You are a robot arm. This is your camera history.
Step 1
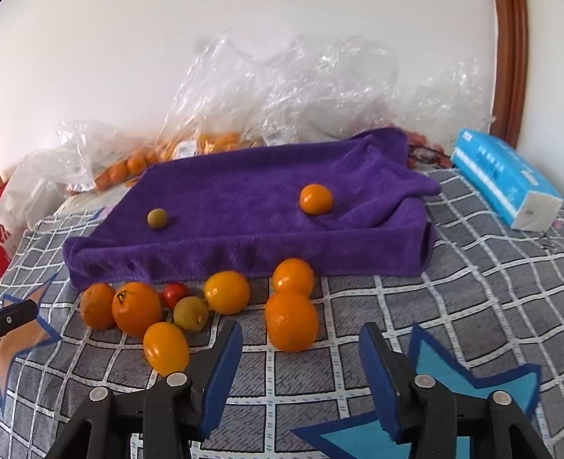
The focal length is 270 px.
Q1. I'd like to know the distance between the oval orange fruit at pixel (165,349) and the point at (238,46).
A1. 502 millimeters

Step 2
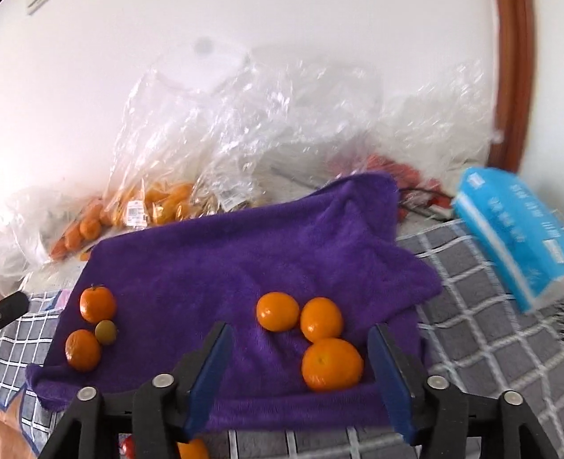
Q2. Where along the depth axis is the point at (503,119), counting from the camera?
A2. 352 millimeters

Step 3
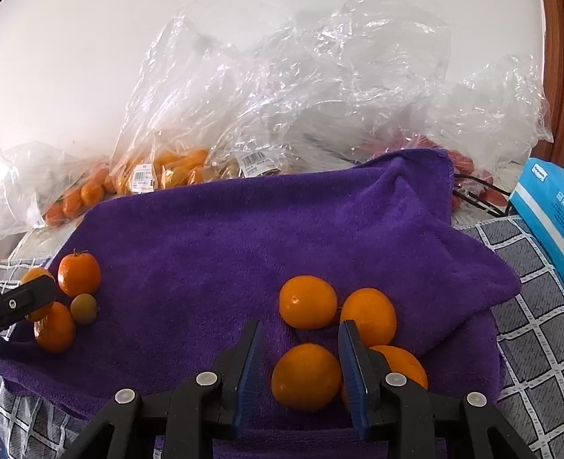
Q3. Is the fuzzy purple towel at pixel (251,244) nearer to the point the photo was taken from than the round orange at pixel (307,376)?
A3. No

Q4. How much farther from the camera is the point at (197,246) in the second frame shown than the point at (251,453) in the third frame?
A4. 222 millimeters

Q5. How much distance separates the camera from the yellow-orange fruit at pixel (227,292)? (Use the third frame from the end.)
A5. 187 millimeters

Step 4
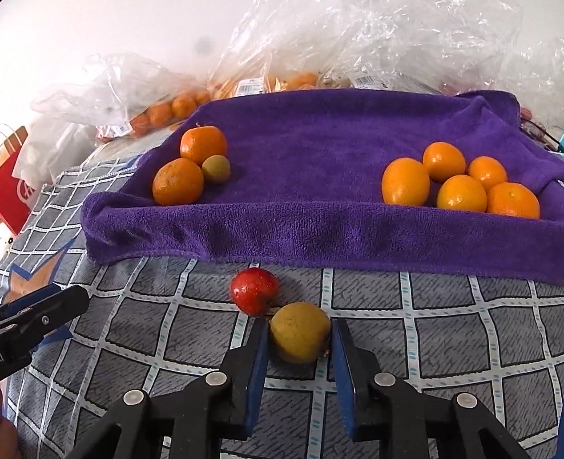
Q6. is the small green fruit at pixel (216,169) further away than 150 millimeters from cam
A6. Yes

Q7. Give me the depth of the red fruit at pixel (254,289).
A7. 124 millimeters

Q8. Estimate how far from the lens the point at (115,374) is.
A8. 114 millimeters

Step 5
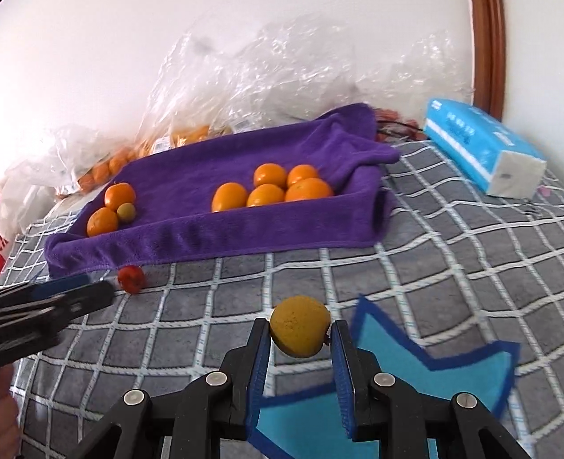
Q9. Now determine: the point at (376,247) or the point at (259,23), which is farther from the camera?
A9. The point at (259,23)

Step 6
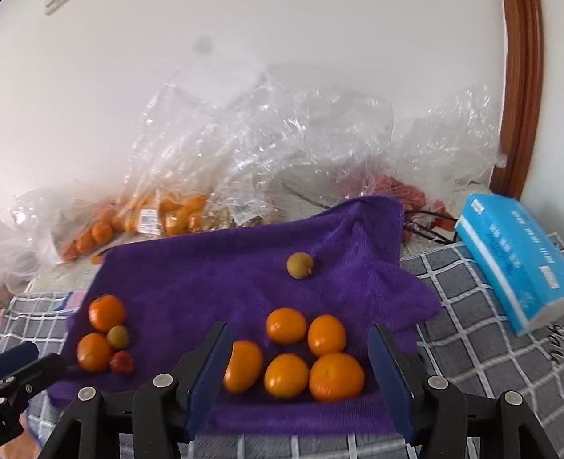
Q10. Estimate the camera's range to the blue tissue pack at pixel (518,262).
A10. 179 millimeters

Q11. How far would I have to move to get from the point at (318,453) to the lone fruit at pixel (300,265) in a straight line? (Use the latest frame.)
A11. 178 millimeters

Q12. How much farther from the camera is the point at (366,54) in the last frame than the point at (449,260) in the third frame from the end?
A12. 215 millimeters

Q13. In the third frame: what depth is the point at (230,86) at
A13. 295 millimeters

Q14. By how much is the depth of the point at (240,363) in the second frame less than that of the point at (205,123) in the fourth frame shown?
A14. 83 millimeters

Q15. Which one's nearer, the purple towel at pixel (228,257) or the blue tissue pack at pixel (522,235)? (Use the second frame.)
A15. The blue tissue pack

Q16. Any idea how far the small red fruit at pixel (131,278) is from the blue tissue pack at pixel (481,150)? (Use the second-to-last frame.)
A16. 344 millimeters

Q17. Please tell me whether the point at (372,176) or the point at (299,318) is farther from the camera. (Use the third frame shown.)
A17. The point at (372,176)

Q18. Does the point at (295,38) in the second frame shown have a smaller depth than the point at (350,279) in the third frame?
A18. No

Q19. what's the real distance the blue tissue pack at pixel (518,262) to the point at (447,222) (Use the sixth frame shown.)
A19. 139 millimeters

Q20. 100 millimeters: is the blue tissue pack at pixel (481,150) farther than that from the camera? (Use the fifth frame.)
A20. Yes

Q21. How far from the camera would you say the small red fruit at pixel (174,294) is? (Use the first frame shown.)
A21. 198 millimeters

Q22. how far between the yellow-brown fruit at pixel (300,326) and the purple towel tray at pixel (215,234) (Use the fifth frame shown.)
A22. 127 millimeters

